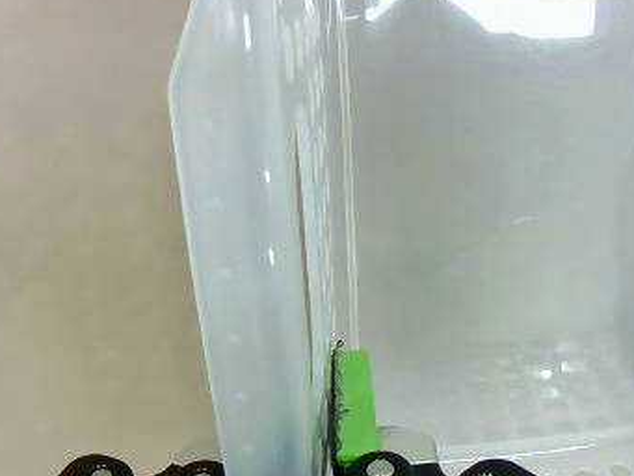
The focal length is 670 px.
Input: In the actual world, the point at [502, 86] is how far from the point at [584, 121]?
[A] 2cm
[B] 4cm
Output: A
Input: Please tell me the depth of the point at [590, 279] as seen from the camera.
[A] 4cm
[B] 18cm
[C] 8cm
[D] 2cm
Output: B
Input: is the camera less than 31cm away from the point at [502, 86]
[A] No
[B] Yes
Output: B
Input: what is distance between the point at [348, 162] and the point at [590, 279]
[A] 8cm
[B] 3cm
Output: A
Input: Using depth, how far is the point at [52, 64] from the point at [391, 370]?
[A] 19cm
[B] 13cm
[C] 29cm
Output: B
Input: Hey, which is nearer the camera, the point at [52, 64] or the point at [391, 370]?
[A] the point at [391, 370]
[B] the point at [52, 64]
Output: B
